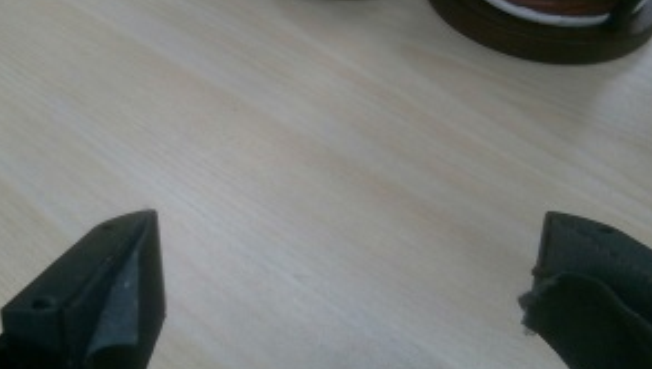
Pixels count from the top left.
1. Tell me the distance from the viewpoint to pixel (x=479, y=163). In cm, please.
17.3 cm.
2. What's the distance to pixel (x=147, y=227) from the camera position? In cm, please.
8.6 cm.
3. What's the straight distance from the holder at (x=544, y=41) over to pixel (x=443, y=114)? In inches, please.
2.1 in.
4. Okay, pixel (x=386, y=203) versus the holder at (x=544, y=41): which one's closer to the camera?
Pixel (x=386, y=203).
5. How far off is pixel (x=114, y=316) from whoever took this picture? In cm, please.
7.0 cm.
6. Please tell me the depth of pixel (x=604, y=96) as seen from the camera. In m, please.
0.194 m.
